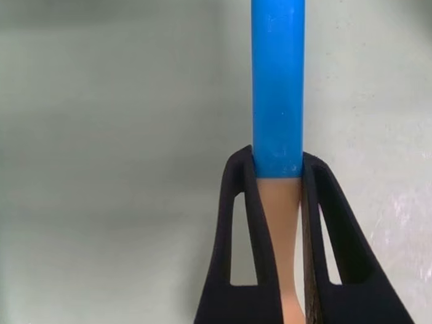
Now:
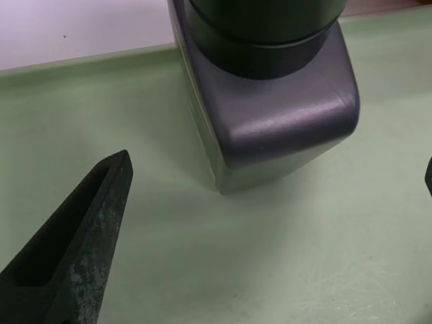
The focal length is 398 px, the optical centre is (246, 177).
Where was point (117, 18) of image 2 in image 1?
out of view
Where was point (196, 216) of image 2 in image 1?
out of view
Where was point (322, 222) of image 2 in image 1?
out of view
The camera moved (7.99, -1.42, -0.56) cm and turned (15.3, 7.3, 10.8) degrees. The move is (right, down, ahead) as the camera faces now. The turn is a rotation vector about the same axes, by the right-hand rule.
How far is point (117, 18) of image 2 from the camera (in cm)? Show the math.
Same point in image 1: out of view, so can't triangulate
Depth by eye ~ 19.5 cm
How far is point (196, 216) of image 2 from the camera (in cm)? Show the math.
Same point in image 1: out of view, so can't triangulate
Depth by eye ~ 18.3 cm
